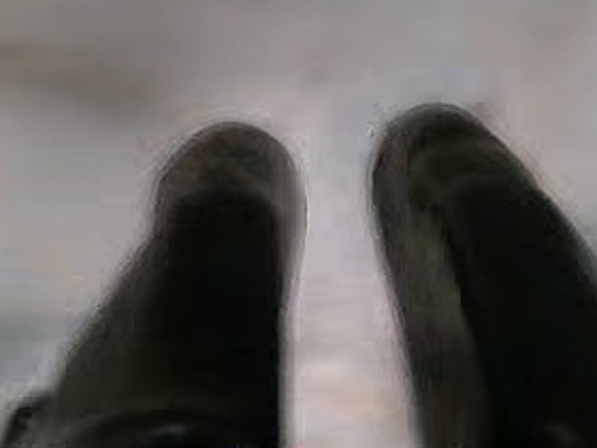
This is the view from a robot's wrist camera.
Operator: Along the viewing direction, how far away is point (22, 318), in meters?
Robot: The depth is 0.662 meters.
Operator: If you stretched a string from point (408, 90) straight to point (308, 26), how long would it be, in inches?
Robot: approx 3.6 inches
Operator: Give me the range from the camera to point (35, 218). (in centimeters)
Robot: Around 65.7 centimeters.
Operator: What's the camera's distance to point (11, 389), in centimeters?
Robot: Around 66.6 centimeters.
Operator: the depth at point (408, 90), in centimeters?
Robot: 66.5 centimeters, roughly.
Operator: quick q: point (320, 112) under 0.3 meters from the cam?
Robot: no
